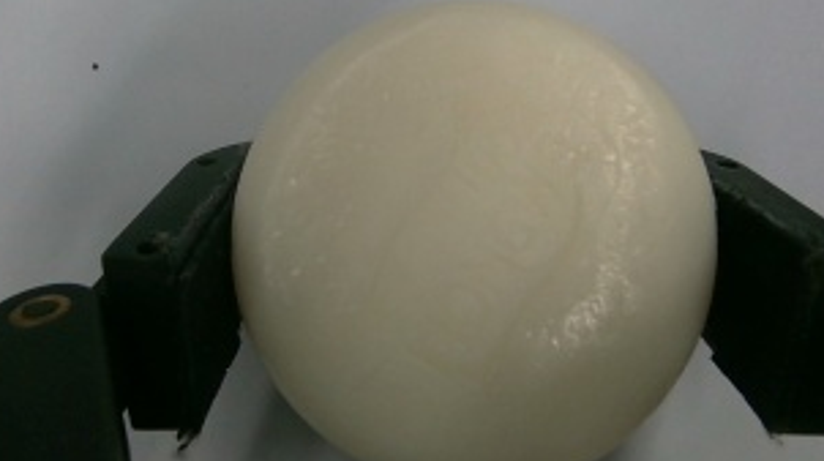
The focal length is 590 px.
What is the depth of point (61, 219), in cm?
11.3
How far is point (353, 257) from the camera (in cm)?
7.0
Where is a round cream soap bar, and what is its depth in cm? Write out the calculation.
Position in the image: (476, 222)
Edges: (236, 237), (713, 237)
Span in the image = 713 - 236 = 477 px
Physical span ~ 5.9 cm
Distance from the camera = focal length * physical span / span in the image = 590 * 5.9 / 477 = 7.3 cm
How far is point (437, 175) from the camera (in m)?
0.07
